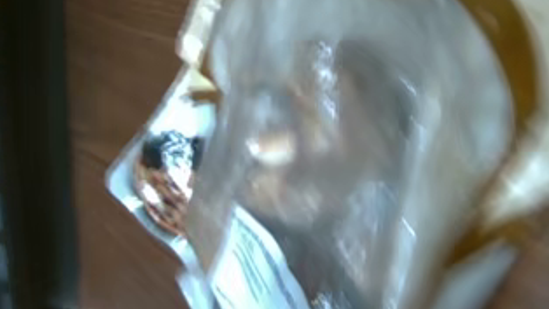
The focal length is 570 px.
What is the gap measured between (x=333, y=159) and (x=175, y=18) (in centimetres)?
13.4

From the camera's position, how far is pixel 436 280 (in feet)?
0.37

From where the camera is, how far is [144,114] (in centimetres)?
27.7

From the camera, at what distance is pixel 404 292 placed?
0.371 feet

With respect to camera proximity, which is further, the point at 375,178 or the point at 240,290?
the point at 240,290

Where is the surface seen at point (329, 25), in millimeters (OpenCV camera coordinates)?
(13, -30, 129)

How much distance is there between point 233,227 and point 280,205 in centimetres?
2.0

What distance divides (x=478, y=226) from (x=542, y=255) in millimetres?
16

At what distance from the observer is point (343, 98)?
0.405 ft

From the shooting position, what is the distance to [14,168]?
0.38m

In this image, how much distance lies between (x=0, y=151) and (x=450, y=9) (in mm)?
327

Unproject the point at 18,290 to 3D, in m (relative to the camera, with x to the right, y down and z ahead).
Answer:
(-0.171, 0.091, 0.407)

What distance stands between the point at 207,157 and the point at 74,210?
26.1 cm

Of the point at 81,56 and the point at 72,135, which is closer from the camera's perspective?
the point at 81,56

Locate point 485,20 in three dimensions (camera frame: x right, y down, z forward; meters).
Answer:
(0.042, -0.027, 0.109)

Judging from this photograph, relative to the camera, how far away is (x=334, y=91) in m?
0.12

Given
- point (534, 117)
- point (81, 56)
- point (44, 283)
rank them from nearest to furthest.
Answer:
1. point (534, 117)
2. point (81, 56)
3. point (44, 283)

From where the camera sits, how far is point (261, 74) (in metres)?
0.15

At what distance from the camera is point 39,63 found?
0.37 m

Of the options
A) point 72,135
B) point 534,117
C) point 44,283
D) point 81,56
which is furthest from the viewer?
point 44,283

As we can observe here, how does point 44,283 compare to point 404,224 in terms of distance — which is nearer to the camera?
point 404,224

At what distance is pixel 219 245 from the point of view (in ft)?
0.51
